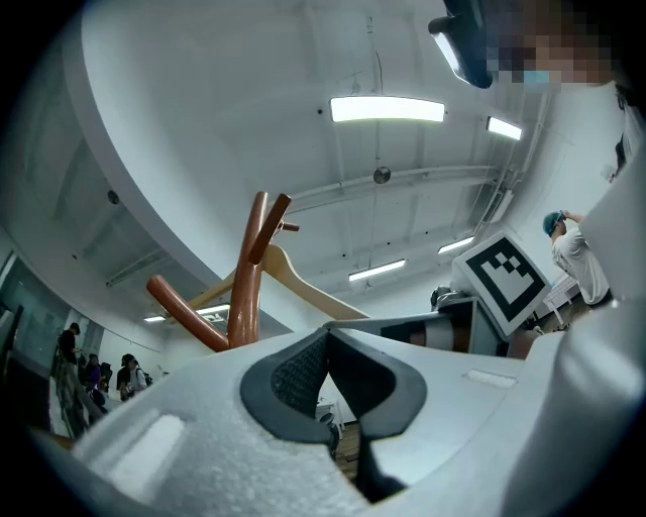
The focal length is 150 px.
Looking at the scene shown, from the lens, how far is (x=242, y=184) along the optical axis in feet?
6.238

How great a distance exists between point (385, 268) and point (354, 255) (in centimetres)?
73.3

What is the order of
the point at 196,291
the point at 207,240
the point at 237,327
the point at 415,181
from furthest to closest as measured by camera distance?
1. the point at 196,291
2. the point at 415,181
3. the point at 207,240
4. the point at 237,327

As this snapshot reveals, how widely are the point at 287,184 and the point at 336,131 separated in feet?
3.194

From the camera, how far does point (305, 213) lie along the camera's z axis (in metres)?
2.233

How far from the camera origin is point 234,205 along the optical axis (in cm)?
162.5

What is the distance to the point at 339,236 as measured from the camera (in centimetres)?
288.3

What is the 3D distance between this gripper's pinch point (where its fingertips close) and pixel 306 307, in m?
4.022

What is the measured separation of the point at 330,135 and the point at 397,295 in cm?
376.6

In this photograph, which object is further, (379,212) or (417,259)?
(417,259)

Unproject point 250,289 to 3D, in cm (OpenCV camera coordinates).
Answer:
(-7.4, 3.5, 14.6)

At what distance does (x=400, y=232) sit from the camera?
309.4 centimetres

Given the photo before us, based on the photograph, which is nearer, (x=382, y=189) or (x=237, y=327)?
(x=237, y=327)

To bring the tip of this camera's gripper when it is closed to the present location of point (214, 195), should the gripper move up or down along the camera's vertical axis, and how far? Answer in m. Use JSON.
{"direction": "up", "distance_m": 0.644}

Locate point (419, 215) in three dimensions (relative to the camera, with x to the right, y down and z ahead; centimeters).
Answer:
(199.9, -82.3, 280.3)

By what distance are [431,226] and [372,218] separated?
1734 millimetres

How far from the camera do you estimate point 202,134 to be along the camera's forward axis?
104.3 centimetres

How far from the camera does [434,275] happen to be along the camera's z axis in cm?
378.6

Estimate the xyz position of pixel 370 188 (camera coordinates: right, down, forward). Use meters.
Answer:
(0.750, -1.048, 2.213)

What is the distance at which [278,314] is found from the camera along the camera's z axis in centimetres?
208.0

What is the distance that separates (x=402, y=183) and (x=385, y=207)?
0.520m

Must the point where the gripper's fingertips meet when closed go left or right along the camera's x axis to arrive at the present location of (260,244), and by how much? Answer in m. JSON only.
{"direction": "left", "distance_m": 0.079}

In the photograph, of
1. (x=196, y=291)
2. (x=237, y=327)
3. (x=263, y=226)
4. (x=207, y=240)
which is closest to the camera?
(x=237, y=327)

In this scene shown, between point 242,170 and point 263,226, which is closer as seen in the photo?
point 263,226

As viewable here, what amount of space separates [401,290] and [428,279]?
2.997 feet

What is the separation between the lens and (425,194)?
8.021 ft

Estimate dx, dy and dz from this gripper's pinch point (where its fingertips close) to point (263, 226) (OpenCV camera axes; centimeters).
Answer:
(-7.6, -8.6, 5.8)
